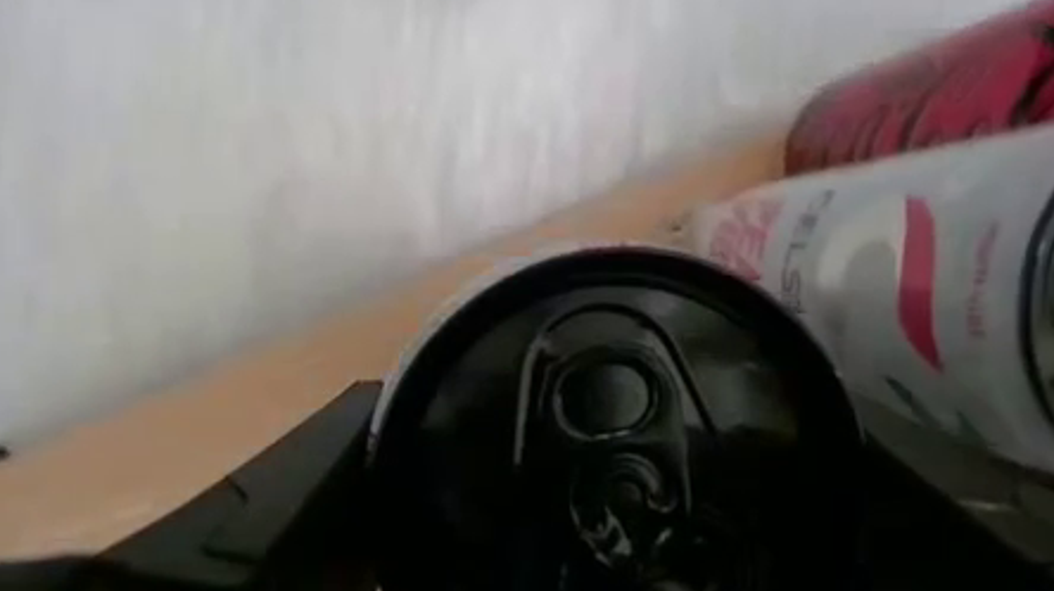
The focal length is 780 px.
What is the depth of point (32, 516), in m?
0.229
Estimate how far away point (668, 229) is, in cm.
26.0
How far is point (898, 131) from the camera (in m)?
0.211
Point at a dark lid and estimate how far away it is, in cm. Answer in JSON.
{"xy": [618, 447], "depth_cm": 9.0}
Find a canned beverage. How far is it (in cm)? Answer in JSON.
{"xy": [1040, 302], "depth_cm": 11.2}
